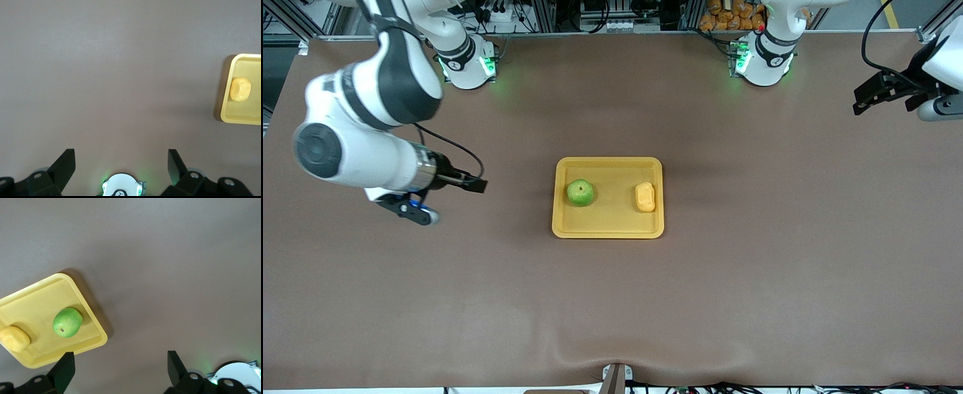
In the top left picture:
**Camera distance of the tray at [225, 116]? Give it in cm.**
I'd estimate 61.6 centimetres.

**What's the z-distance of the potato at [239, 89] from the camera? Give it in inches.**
It's about 22.1 inches away.

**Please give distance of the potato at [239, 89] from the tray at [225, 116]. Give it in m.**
Roughly 0.117 metres.

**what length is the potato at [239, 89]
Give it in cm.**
Maybe 9.0 centimetres.

